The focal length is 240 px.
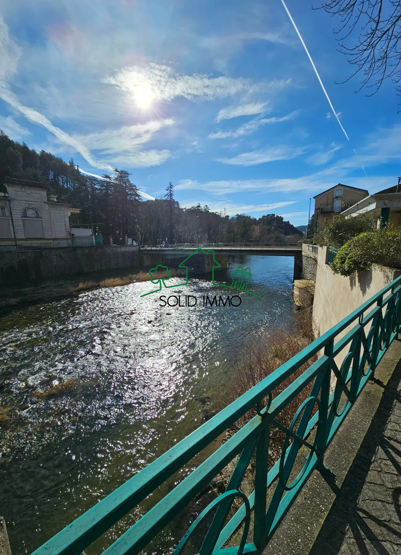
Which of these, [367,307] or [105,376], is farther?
[105,376]

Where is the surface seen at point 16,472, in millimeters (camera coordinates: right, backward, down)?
(-3846, -5090, 4094)

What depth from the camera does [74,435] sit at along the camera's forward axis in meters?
6.01

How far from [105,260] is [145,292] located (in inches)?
470

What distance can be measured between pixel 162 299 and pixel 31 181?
19.3 m

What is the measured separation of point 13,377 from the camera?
831 cm

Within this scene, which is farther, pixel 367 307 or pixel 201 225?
pixel 201 225

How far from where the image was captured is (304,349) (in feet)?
4.59

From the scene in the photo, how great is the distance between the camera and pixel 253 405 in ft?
3.62

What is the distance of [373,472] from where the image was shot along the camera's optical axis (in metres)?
1.91

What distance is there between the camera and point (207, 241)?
58.9 m

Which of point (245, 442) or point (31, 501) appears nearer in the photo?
point (245, 442)

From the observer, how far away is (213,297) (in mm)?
19484

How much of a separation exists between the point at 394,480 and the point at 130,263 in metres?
34.3

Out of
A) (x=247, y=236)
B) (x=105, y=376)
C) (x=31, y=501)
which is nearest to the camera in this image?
(x=31, y=501)

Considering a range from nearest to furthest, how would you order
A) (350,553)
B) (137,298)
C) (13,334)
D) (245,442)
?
(245,442) → (350,553) → (13,334) → (137,298)

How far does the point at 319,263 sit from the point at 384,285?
7836 mm

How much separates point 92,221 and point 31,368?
40.8 meters

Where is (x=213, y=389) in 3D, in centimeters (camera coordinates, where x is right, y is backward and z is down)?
(42, -757, 348)

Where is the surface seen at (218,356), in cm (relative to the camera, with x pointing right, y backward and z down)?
(71, -967, 314)

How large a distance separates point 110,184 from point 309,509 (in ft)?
152

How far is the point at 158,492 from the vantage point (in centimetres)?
461

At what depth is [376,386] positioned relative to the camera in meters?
2.88
